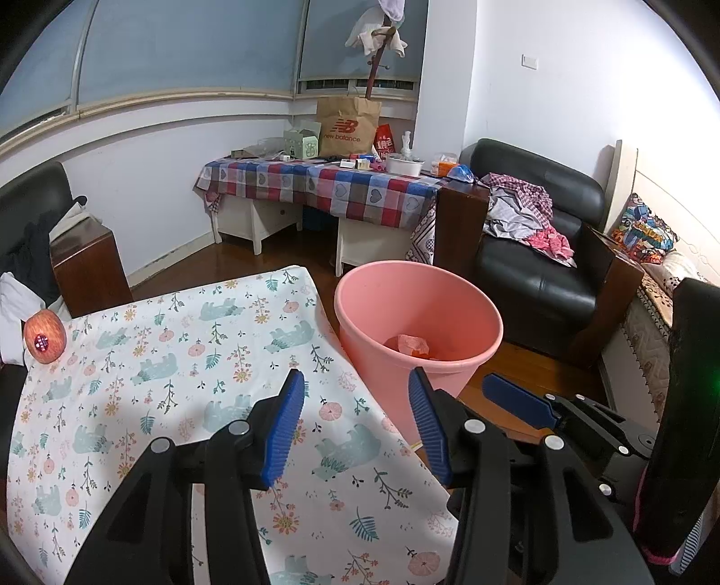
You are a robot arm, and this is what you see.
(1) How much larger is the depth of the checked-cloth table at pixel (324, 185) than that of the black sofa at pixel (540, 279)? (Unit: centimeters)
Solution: 21.8 cm.
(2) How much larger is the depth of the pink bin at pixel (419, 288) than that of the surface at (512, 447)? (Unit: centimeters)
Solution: 38.3 cm.
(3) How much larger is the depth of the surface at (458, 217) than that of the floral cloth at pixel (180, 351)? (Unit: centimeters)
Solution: 61.9 cm.
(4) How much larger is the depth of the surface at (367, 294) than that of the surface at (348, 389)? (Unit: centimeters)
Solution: 15.7 cm.
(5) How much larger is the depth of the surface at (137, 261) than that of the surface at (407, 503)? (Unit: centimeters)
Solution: 95.8 cm.
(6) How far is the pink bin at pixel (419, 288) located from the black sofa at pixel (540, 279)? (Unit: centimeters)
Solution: 71.7 cm.
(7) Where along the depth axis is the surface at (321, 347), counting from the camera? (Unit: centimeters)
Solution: 31.6 cm.
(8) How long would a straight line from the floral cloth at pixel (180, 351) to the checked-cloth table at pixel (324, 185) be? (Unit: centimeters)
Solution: 98.1 cm.
